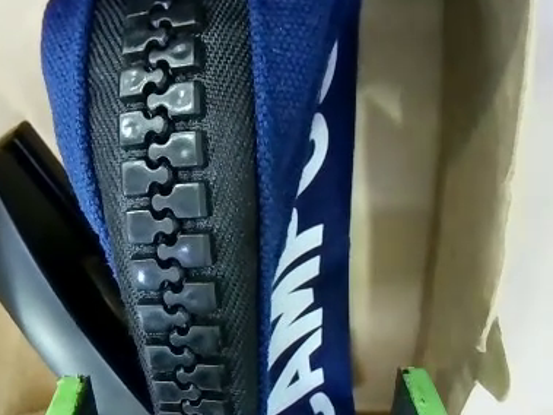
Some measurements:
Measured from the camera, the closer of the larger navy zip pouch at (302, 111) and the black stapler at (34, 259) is the larger navy zip pouch.
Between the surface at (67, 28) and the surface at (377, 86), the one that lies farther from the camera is the surface at (377, 86).
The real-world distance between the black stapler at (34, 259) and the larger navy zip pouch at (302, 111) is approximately 121 mm.
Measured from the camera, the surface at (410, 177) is 181 mm away.
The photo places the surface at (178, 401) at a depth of 90 mm.
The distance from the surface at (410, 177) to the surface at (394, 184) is 6 mm.
